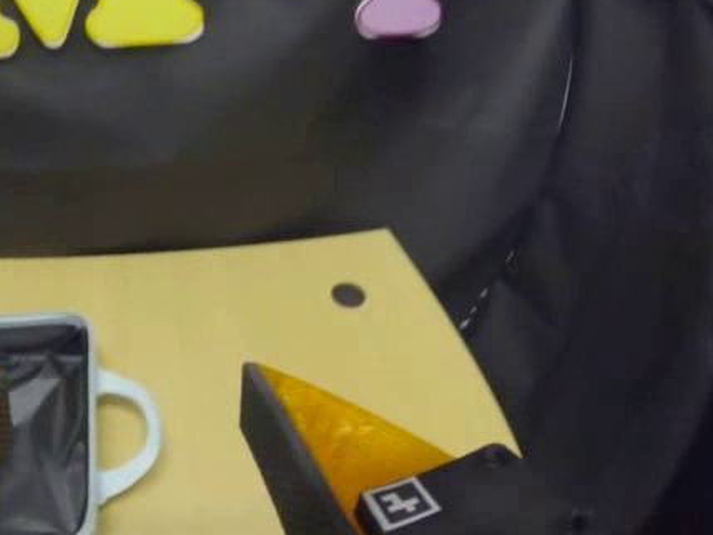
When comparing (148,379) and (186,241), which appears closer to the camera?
(148,379)

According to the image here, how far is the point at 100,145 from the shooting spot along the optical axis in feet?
2.32

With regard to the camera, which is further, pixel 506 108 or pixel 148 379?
pixel 506 108

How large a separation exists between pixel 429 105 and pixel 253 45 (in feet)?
1.09

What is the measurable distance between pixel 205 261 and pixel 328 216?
0.23 meters

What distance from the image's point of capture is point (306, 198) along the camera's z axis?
0.91 metres

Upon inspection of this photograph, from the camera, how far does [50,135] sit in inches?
26.34

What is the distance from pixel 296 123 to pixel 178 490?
59.9 cm

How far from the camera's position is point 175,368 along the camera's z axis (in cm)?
68.1

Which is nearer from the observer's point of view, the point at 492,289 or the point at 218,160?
the point at 218,160

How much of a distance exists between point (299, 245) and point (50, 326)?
0.47 metres

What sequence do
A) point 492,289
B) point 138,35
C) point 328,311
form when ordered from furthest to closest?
point 492,289, point 328,311, point 138,35

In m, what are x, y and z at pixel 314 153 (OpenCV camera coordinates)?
(-0.062, -0.204, 0.856)

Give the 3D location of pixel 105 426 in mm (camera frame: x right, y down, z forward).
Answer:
(-280, 224, 582)

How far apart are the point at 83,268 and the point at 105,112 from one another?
0.970ft

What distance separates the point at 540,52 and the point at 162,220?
30.55 inches

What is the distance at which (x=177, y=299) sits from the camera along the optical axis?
0.79 meters

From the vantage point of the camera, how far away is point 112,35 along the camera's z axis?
613 millimetres

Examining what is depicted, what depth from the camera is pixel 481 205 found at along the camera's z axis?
1.09 meters

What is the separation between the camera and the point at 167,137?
737mm

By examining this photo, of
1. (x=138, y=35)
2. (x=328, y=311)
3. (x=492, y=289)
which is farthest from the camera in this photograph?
(x=492, y=289)

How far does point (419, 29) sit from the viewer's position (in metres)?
0.78

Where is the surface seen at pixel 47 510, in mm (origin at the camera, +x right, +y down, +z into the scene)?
(-273, 294, 438)
